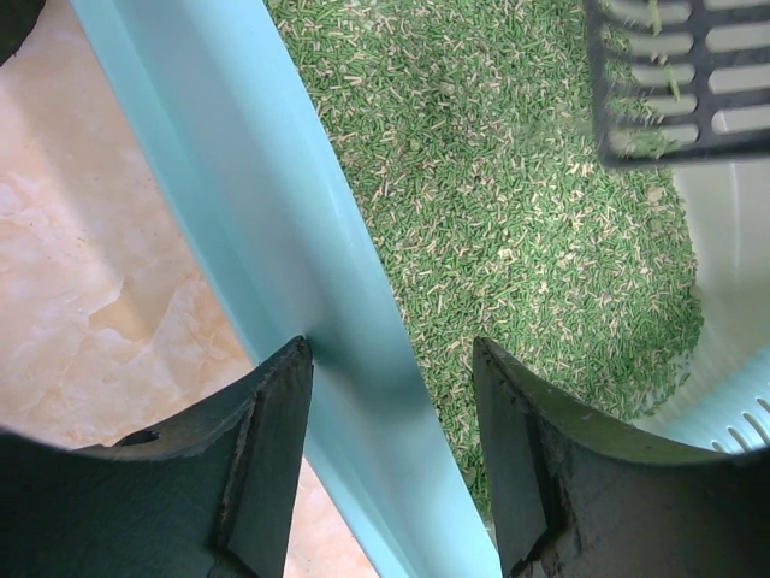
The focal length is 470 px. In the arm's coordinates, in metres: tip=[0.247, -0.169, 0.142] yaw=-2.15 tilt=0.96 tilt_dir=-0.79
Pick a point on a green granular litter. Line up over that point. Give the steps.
Green granular litter: pixel (450, 101)
Where the gripper would land: (394, 350)
Error right in the image ≈ 0.062 m
Error up in the image ≈ 0.133 m
Image right, in the arm's axes = (cos(yaw), sin(yaw)) = (cos(-2.15), sin(-2.15)) = (-0.547, -0.837)
Image up, in the arm's axes = (-sin(yaw), cos(yaw)) = (0.837, -0.547)
Move = error right × image right + error up × image up = 0.062 × (-0.547, -0.837) + 0.133 × (0.837, -0.547) = (0.077, -0.125) m
Goal = tip + move = (0.247, -0.169) + (0.077, -0.125) = (0.324, -0.294) m
Length of the move = √(0.077² + (-0.125)²) = 0.147 m
Lined up before moving (within 0.02 m)? 0.147 ≥ 0.02, so no
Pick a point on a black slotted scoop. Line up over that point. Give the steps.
Black slotted scoop: pixel (680, 66)
Where the gripper would land: (394, 350)
Error right in the image ≈ 0.112 m
Error up in the image ≈ 0.104 m
Image right, in the arm's axes = (cos(yaw), sin(yaw)) = (cos(-2.15), sin(-2.15)) = (-0.547, -0.837)
Image up, in the arm's axes = (-sin(yaw), cos(yaw)) = (0.837, -0.547)
Move = error right × image right + error up × image up = 0.112 × (-0.547, -0.837) + 0.104 × (0.837, -0.547) = (0.026, -0.151) m
Goal = tip + move = (0.247, -0.169) + (0.026, -0.151) = (0.273, -0.320) m
Length of the move = √(0.026² + (-0.151)²) = 0.153 m
Lined up before moving (within 0.02 m)? 0.153 ≥ 0.02, so no
